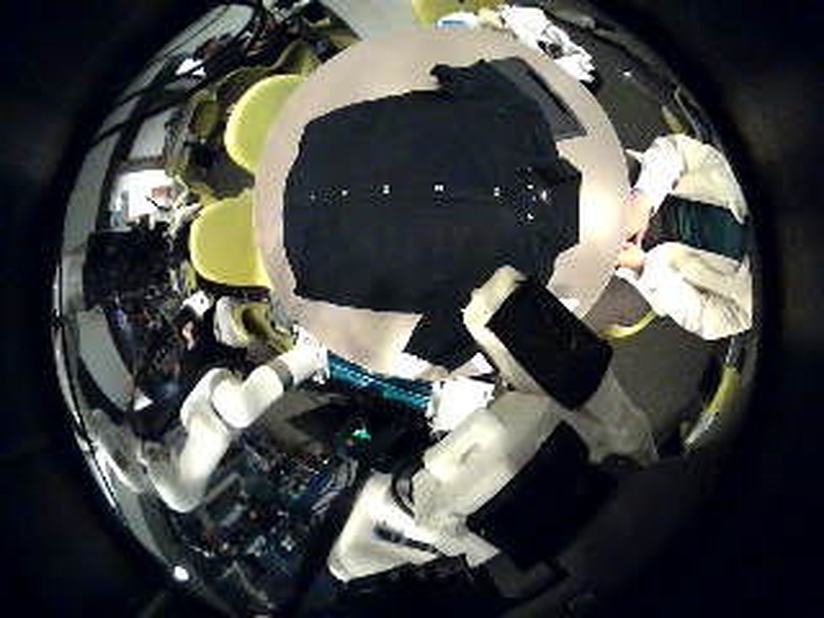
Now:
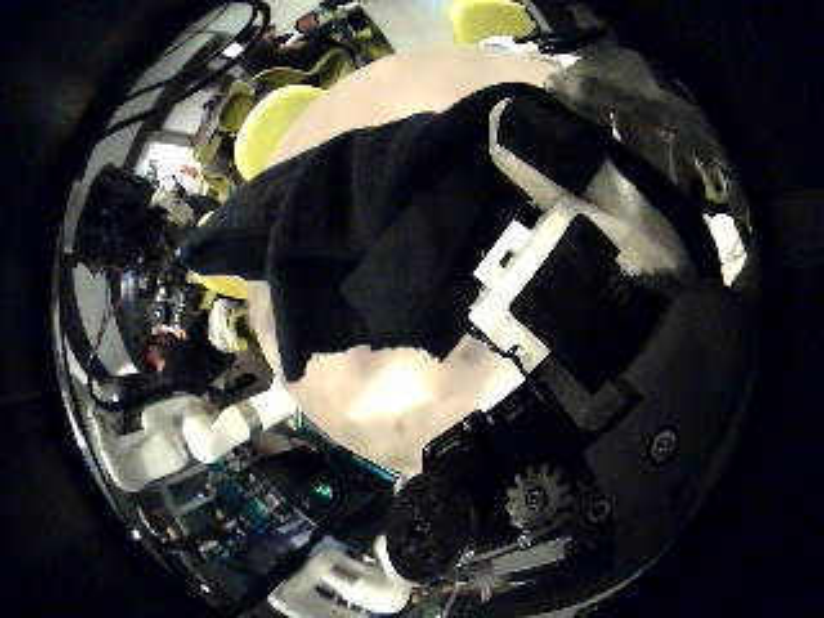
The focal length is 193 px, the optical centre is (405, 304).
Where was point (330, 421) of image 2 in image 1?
[361, 349]
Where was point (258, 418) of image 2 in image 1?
[289, 371]
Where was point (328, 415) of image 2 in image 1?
[358, 344]
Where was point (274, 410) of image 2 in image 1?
[302, 363]
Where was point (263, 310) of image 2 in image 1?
[282, 267]
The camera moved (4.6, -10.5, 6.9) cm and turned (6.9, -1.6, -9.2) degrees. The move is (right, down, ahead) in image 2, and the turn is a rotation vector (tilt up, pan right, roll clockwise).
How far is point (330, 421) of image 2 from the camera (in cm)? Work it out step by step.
Match in image 1: (361, 349)
Lens distortion: too large to triangulate
Depth ≈ 34.7 cm
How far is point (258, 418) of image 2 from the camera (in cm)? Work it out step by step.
Match in image 1: (289, 371)
Lens distortion: too large to triangulate
Depth ≈ 36.0 cm
